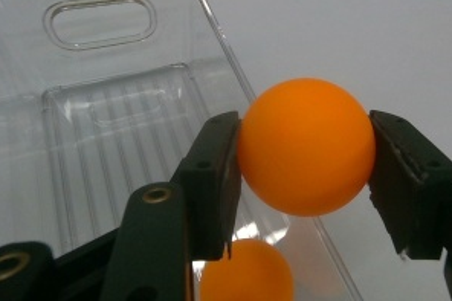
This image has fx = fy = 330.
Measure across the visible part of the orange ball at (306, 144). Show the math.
Real span: about 3.3 cm
Endpoints: (306, 78), (306, 214)
Span in pixels = 214 - 78 = 136 px
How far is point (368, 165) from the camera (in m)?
0.079
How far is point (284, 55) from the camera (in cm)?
26.0
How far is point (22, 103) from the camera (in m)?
0.196
